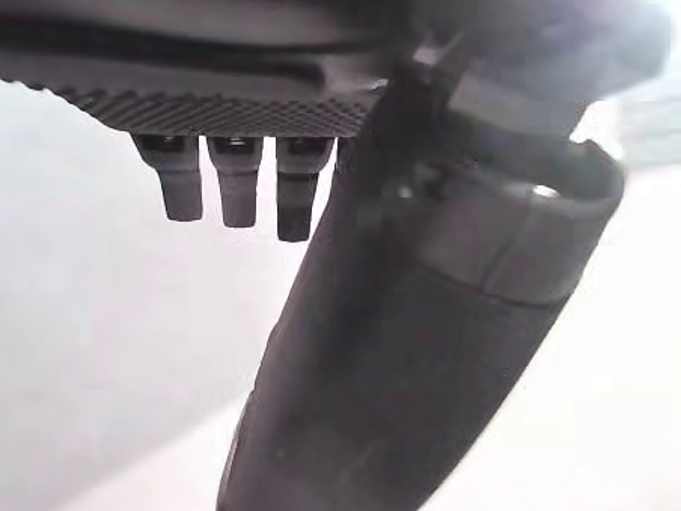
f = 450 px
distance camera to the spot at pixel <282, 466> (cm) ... 7.0
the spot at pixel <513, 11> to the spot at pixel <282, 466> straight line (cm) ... 6.6
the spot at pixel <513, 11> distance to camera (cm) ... 5.0
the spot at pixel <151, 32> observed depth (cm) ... 5.4
